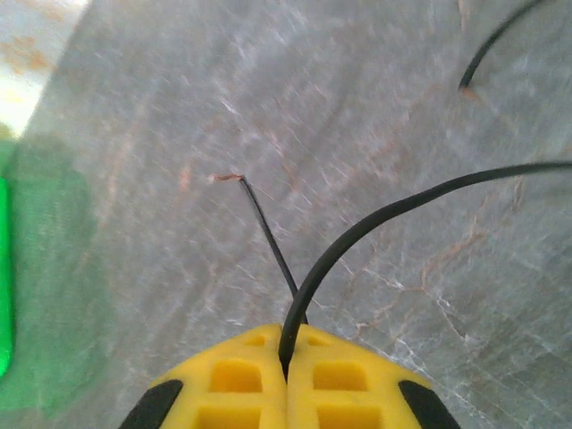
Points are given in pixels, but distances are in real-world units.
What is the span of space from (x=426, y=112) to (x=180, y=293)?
0.187 metres

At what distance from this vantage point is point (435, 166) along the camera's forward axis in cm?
14.2

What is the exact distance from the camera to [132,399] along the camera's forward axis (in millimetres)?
254

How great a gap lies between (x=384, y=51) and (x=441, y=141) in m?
0.054

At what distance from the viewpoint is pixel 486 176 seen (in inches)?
5.02

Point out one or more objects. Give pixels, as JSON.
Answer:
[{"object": "black cable", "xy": [393, 209]}]

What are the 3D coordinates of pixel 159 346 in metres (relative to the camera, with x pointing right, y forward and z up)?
(-0.091, 0.242, -0.094)

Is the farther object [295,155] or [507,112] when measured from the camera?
[295,155]

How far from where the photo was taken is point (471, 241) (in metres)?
0.130

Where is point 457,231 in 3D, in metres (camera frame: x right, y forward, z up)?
(0.064, 0.134, -0.008)

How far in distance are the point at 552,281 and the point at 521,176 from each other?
3.7cm

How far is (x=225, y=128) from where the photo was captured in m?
0.229

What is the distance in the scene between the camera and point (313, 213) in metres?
0.177

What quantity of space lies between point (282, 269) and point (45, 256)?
0.357 metres

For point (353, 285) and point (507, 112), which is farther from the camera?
point (353, 285)

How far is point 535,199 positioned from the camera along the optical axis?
0.392ft

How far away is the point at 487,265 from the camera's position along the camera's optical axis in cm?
12.6

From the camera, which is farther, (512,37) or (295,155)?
(295,155)
